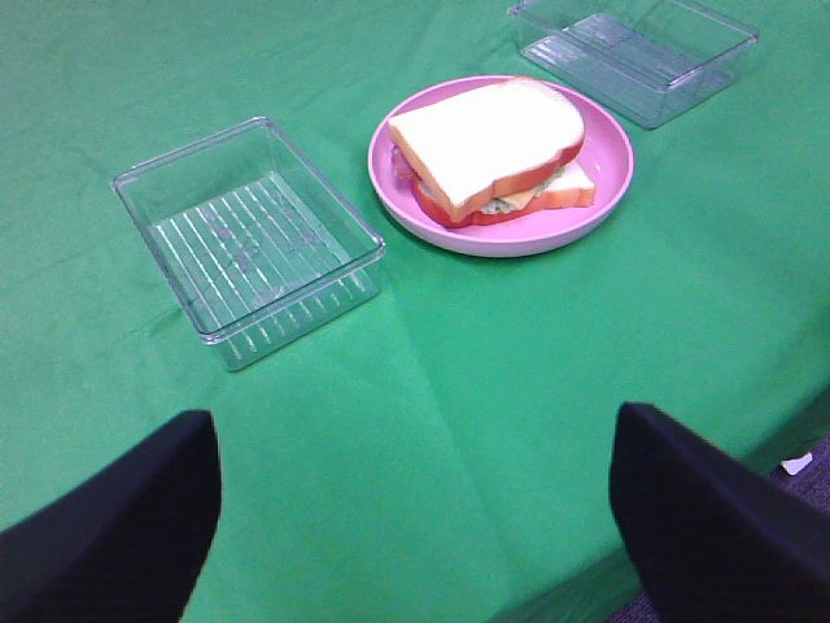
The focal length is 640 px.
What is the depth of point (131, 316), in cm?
46.3
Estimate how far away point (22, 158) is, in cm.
59.1
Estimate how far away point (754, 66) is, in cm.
63.1
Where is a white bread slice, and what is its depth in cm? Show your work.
Pixel: (490, 142)
Opposite edges: (417, 173), (570, 102)
Size in the image = sqrt((570 - 417)**2 + (173 - 102)**2) = 169 px
Actual size ~ 13.7 cm
Depth = focal length * actual size / size in the image = 640 * 13.7 / 169 = 51.9 cm
